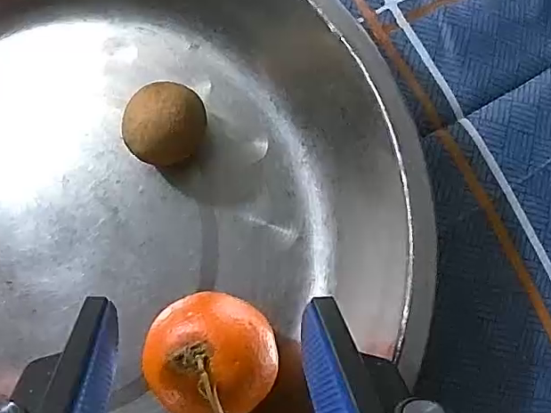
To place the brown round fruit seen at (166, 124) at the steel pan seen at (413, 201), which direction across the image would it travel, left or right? right
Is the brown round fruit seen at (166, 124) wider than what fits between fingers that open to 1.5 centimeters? Yes.
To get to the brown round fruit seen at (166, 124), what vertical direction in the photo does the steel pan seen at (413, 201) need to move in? up
